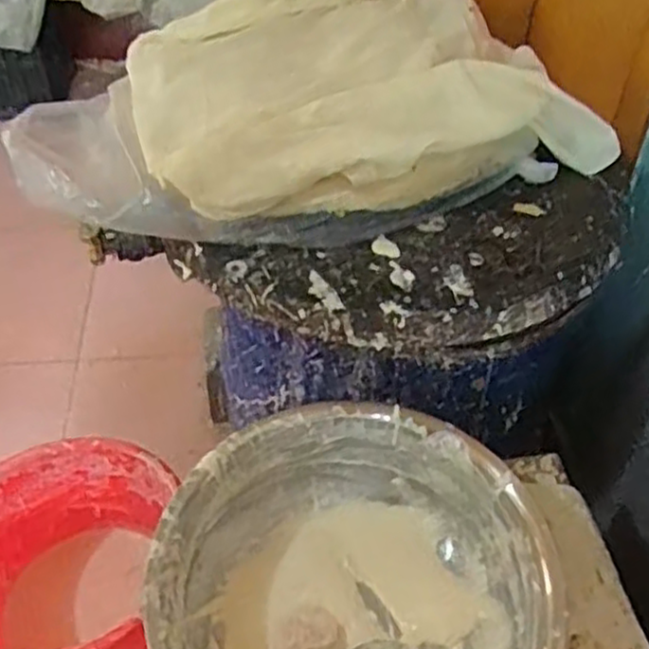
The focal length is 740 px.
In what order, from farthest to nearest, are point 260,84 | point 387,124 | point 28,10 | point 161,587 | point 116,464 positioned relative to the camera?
point 28,10
point 116,464
point 260,84
point 387,124
point 161,587

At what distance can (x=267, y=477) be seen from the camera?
0.862m

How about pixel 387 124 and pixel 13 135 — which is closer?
pixel 387 124

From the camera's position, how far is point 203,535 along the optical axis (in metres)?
0.787

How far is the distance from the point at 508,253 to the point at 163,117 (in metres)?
0.455

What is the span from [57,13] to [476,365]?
1.921 m

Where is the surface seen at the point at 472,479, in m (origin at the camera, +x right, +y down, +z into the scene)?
(0.166, 0.174, 0.822)

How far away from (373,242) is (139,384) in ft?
3.855

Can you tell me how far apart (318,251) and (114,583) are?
86.7 centimetres

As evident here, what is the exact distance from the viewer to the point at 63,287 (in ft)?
5.890

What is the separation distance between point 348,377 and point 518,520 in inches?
11.40

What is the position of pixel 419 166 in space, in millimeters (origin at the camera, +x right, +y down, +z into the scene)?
(105, -175, 815)

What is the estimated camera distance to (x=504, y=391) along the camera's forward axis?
97.7 cm

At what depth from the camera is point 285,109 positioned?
0.862m

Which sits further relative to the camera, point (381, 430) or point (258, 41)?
point (258, 41)

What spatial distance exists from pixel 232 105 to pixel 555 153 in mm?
415

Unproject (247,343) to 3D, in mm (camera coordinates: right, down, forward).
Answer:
(-108, 27, 1056)

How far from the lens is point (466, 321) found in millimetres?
806

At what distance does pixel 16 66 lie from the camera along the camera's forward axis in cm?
230.7

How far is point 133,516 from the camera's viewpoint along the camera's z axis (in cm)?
137.9

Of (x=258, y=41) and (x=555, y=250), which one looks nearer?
(x=555, y=250)

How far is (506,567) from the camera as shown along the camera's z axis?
0.793m

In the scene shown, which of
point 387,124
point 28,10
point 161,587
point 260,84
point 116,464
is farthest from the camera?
point 28,10
